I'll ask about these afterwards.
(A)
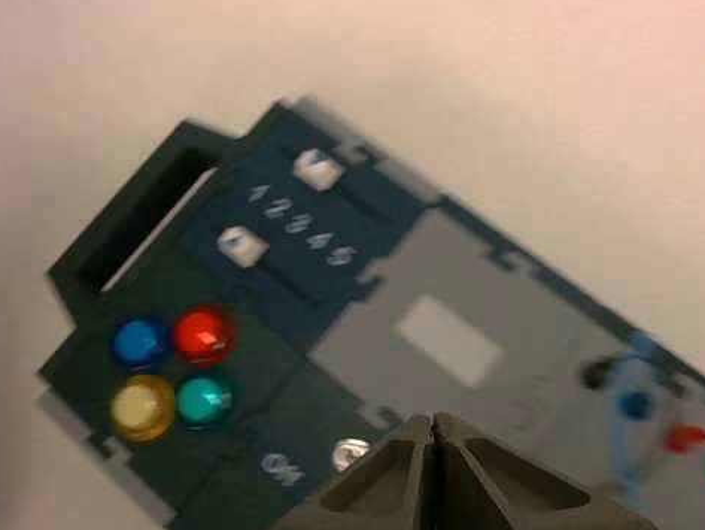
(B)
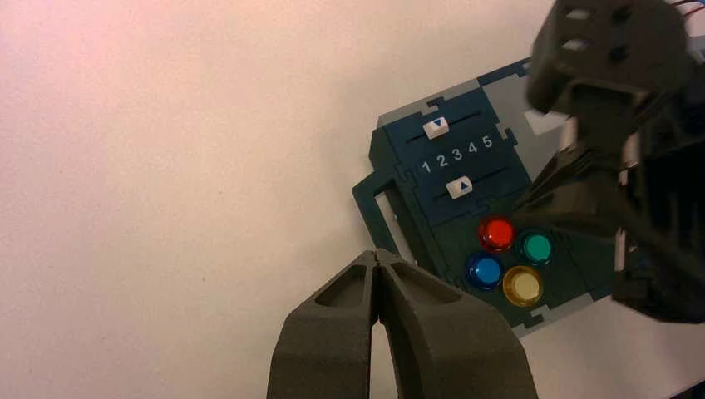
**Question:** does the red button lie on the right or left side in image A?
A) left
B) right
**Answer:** A

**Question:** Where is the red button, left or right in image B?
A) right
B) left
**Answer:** A

